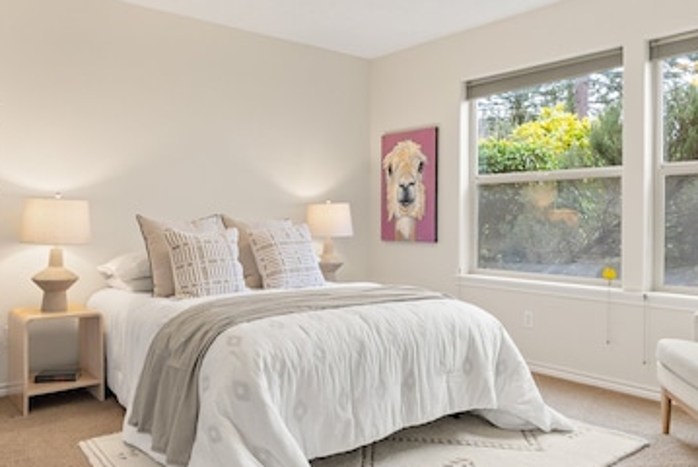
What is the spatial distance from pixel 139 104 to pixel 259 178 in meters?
1.08

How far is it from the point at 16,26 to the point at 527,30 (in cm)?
335

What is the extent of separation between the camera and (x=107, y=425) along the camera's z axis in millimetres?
2921

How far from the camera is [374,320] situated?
256 centimetres

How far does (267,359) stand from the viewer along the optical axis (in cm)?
215

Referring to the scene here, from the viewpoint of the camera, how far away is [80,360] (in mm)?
3509

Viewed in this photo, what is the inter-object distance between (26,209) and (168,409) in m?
1.65

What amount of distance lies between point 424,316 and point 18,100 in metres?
2.69

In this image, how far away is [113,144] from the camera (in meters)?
3.77

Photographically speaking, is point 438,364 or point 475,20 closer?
point 438,364

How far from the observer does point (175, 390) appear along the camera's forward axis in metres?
2.27

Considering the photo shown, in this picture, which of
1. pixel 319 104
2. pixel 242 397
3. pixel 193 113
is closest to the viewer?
pixel 242 397

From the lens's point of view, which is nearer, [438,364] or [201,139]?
[438,364]

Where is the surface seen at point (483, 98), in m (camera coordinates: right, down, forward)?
(1.04, -1.06, 4.65)

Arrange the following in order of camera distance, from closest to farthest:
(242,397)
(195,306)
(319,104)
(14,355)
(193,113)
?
(242,397) < (195,306) < (14,355) < (193,113) < (319,104)

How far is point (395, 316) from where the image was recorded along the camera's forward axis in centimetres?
264

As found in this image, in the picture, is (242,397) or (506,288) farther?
(506,288)

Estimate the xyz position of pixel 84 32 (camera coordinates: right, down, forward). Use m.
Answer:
(-1.70, -1.29, 3.63)

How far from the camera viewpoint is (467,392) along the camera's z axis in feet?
9.25

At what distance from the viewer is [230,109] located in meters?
4.36

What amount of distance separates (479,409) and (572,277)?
1.61 m

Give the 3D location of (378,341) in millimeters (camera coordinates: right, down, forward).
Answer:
(116, 454, 2484)

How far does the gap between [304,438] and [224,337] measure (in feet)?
1.62
